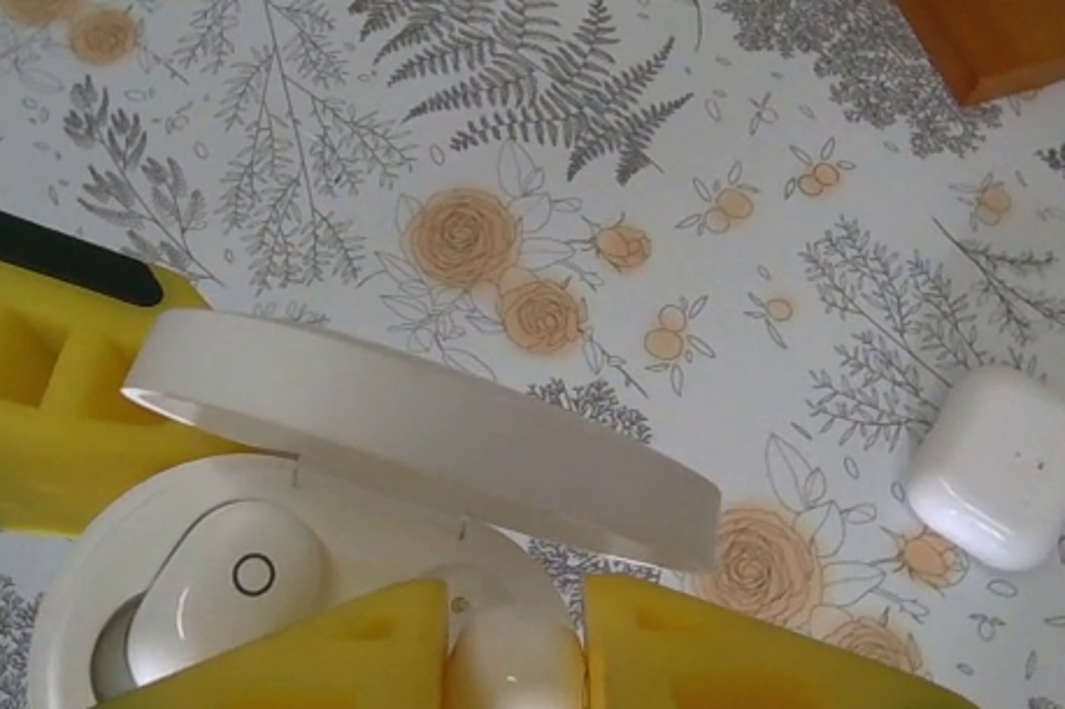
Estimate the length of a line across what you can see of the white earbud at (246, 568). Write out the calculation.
Physical span ≈ 1.9 cm
Endpoints: (133, 616), (318, 539)
Span in pixels = √((318 - 133)² + (616 - 539)²) = 200 px
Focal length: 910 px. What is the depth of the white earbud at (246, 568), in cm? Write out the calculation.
Distance from the camera = focal length × physical span / span in pixels = 910 × 1.9 / 200 = 8.6 cm
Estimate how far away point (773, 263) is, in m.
0.321
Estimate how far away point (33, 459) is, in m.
0.101
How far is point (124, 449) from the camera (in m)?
0.100
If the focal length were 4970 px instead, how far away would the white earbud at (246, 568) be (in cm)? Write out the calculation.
Distance from the camera = focal length × physical span / span in pixels = 4970 × 1.9 / 200 = 47.2 cm
